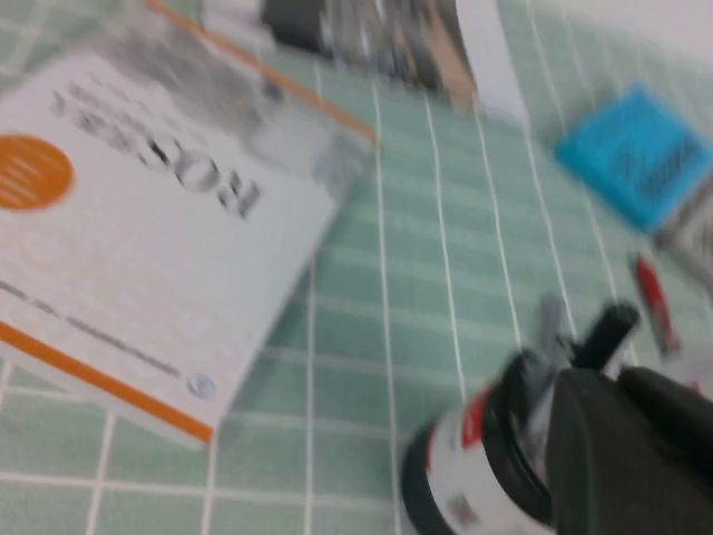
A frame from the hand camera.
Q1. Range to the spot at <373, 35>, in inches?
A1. 21.2 in.

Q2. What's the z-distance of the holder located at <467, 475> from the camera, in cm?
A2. 28.1 cm.

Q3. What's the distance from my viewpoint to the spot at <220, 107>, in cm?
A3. 41.7 cm.

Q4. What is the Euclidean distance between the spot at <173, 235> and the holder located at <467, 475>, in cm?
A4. 18.8 cm.

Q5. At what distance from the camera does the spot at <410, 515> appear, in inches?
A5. 13.2 in.

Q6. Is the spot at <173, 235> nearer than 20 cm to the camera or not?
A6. No.

